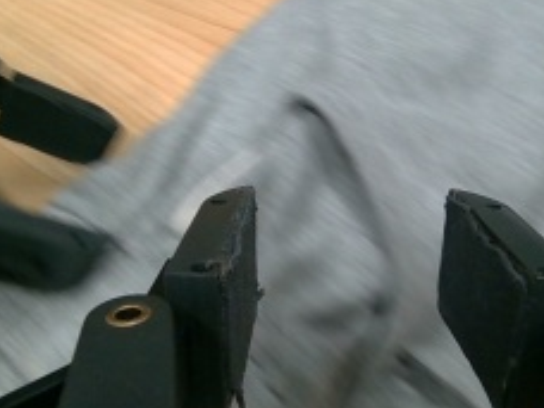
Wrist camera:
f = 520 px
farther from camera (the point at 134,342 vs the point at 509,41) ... point at 509,41
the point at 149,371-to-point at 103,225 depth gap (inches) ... 5.1
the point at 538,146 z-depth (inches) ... 7.8
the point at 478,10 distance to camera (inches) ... 10.3
